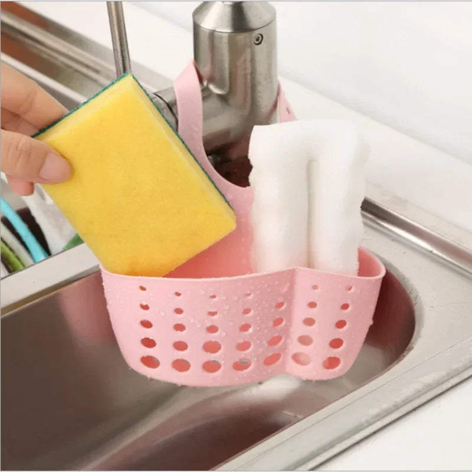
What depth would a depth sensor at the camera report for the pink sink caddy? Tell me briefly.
Looks like 24.2 inches.
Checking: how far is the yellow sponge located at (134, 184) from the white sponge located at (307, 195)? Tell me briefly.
4.1 inches or so.
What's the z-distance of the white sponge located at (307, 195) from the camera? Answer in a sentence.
That's 24.0 inches.
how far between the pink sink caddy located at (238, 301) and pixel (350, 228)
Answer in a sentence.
They're about 3.1 inches apart.
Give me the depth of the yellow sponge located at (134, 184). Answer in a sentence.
Its depth is about 23.2 inches.
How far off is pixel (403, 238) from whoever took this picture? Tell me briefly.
Looks like 27.1 inches.
